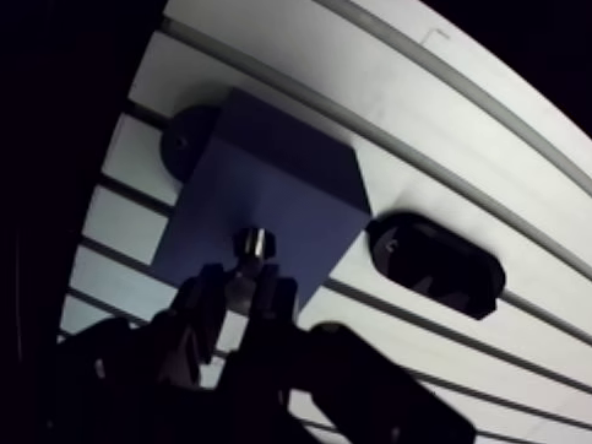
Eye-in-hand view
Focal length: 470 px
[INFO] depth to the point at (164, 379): 108 millimetres.
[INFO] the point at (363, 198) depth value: 205 millimetres.
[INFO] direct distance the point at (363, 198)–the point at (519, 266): 162 millimetres.
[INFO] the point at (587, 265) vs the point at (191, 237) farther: The point at (587, 265).
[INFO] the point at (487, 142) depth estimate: 252 millimetres.
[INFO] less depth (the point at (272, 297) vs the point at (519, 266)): The point at (272, 297).
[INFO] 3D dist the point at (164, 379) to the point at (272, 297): 53 millimetres.
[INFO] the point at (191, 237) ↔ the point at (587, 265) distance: 290 millimetres.
